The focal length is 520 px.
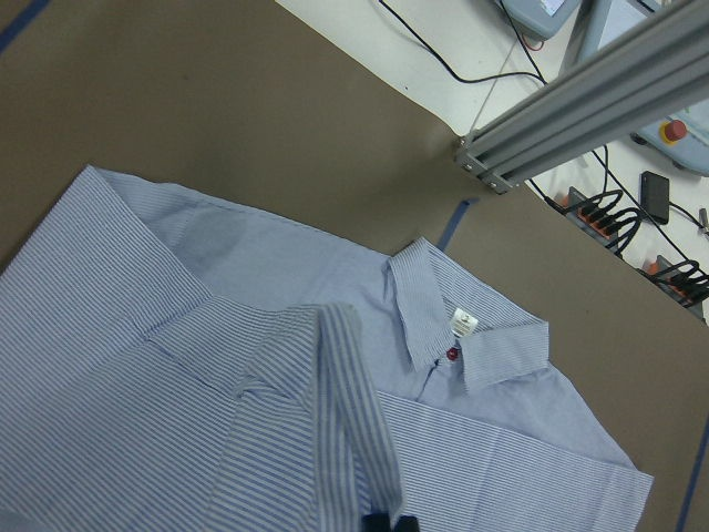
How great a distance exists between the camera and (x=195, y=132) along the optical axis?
1.415 ft

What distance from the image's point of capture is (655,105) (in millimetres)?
350

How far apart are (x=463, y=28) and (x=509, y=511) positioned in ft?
1.919

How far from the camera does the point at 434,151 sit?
1.688ft

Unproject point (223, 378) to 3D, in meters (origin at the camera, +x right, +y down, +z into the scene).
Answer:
(-0.104, 0.086, 0.406)

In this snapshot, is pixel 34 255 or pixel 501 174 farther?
pixel 501 174

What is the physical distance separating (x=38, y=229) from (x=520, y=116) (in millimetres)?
385

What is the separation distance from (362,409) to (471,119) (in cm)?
56.7

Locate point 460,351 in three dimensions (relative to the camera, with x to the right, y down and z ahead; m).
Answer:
(0.100, 0.078, 0.488)

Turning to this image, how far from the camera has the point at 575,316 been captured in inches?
21.65

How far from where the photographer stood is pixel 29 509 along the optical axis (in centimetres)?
34.8

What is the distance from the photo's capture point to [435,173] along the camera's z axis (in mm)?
511

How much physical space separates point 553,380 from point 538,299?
8.3cm

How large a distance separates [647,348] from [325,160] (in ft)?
1.373

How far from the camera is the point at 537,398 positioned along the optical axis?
514 mm

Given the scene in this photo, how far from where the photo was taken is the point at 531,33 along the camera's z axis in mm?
709

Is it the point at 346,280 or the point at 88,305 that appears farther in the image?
the point at 346,280

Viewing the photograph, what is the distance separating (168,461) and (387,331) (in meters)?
0.206

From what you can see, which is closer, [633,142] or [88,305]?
[88,305]

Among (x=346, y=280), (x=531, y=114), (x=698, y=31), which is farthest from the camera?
(x=346, y=280)

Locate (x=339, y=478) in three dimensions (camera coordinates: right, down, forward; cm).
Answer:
(-0.5, 7.1, 17.6)

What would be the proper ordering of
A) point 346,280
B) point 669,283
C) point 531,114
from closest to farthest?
1. point 531,114
2. point 346,280
3. point 669,283

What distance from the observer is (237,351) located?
0.413 meters
